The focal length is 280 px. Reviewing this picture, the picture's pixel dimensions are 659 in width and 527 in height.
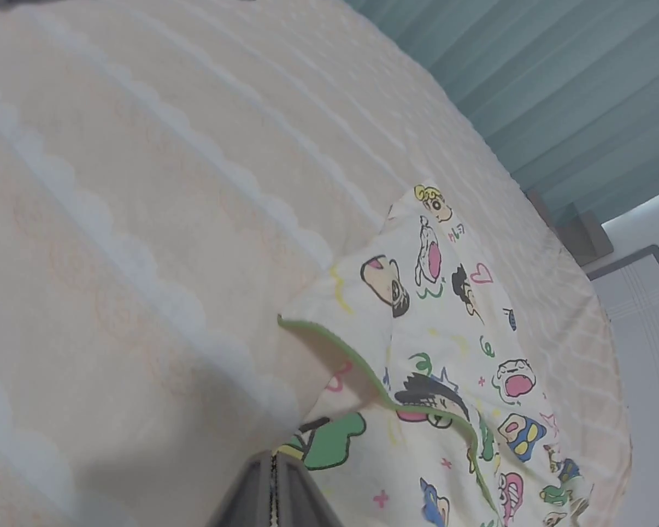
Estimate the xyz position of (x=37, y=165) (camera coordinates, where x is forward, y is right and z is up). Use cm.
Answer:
(8.4, -12.6, 5.2)

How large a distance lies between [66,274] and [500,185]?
2.863 ft

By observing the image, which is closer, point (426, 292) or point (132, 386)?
point (132, 386)

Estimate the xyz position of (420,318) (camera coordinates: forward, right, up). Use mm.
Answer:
(188, 62, -35)

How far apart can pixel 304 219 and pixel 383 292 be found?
0.063 m

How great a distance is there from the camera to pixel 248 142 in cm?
17.1

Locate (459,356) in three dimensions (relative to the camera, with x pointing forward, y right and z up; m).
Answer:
(0.199, 0.099, -0.066)

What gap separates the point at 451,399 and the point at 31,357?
0.186 metres

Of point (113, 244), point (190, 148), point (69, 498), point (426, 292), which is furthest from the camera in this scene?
point (426, 292)

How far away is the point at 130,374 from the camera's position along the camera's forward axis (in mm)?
78

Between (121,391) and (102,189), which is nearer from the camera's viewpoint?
(121,391)

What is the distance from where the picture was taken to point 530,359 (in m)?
0.328

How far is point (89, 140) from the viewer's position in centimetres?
10.6

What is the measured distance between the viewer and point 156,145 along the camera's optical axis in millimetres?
129

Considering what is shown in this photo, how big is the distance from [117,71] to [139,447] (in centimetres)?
21.5

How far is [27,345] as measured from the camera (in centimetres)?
5.9

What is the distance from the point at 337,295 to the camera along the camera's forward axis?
12.8 cm

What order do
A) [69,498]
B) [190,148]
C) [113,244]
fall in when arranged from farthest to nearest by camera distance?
[190,148] > [113,244] > [69,498]

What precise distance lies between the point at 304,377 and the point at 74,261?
0.109 meters

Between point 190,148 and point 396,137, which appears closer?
point 190,148

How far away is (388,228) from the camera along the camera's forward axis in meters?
0.198

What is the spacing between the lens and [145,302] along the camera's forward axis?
9.3 cm

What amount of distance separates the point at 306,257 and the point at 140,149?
10.5cm
